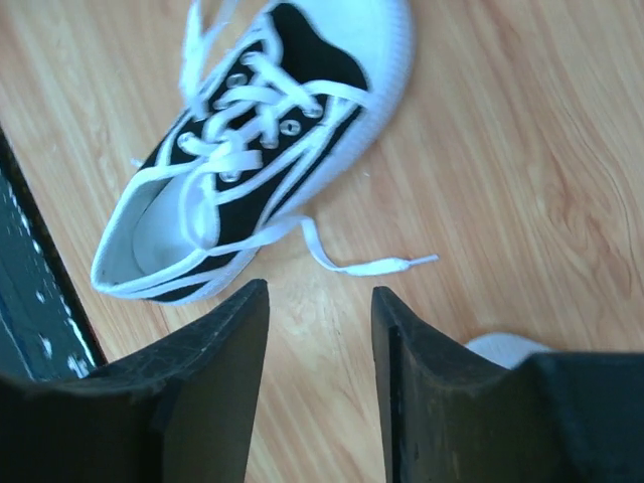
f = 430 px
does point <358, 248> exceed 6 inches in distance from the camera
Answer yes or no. Yes
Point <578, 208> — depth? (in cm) It's about 25.6 centimeters away.
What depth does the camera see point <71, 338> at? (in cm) Maybe 36.9 centimeters.
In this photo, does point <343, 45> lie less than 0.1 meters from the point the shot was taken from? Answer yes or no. No
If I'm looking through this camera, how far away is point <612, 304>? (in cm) 25.9 centimeters from the camera.
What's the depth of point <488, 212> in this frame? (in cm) 26.9 centimeters from the camera.
